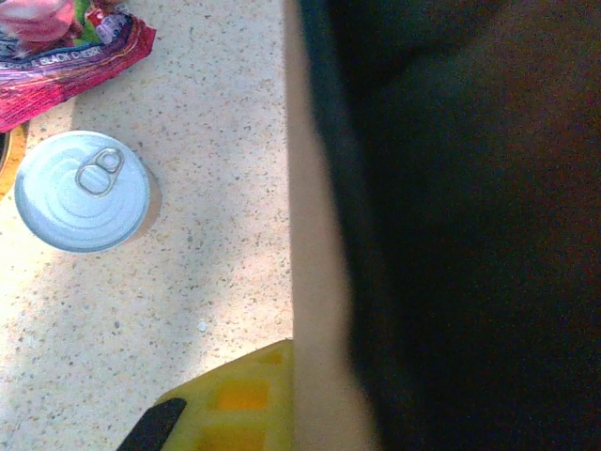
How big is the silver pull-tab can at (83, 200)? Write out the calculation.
Physical size ≈ 7.4 cm
Edges: (83, 131), (83, 253)
Apparent size = 253 - 131 = 122 px
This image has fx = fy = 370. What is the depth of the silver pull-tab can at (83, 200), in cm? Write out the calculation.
Distance = focal length × physical size / apparent size = 370 × 7.4 / 122 = 22.4 cm
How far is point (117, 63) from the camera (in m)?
0.257
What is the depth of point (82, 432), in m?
0.272
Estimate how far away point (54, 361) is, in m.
0.269
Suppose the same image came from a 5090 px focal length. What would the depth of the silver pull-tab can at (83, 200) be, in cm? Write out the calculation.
Distance = focal length × physical size / apparent size = 5090 × 7.4 / 122 = 308.7 cm
